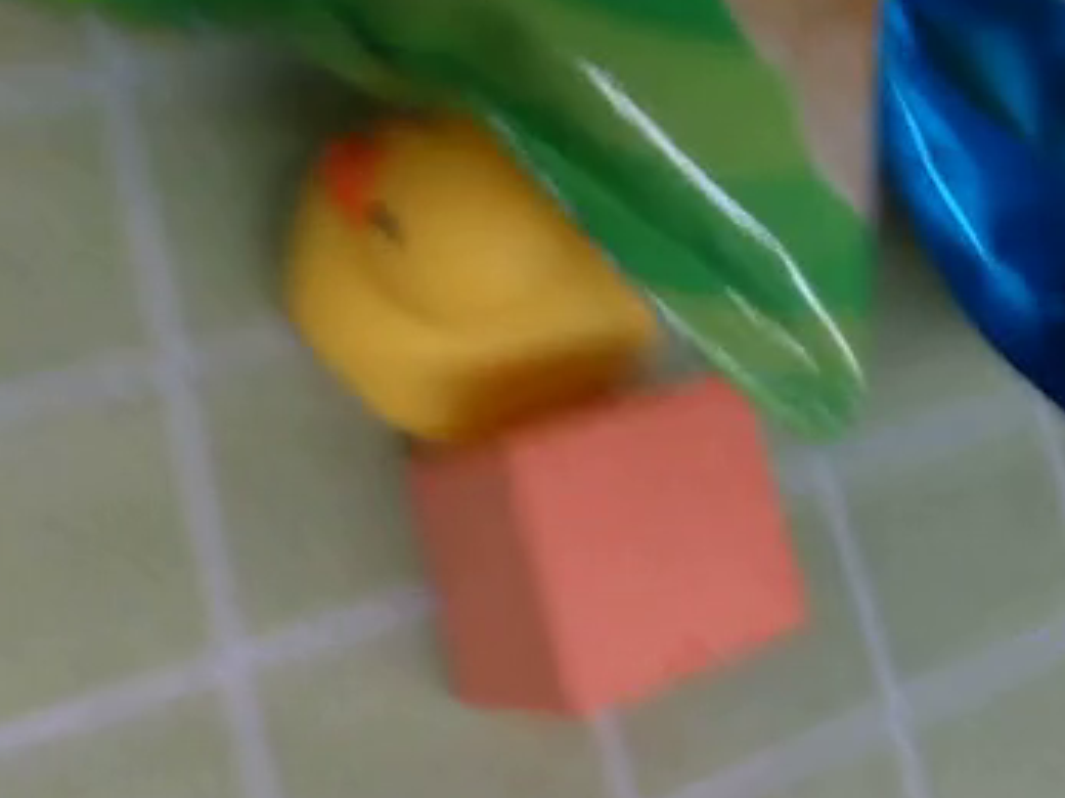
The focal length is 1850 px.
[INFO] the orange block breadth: 5 centimeters
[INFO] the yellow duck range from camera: 24 centimeters
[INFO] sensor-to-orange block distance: 24 centimeters
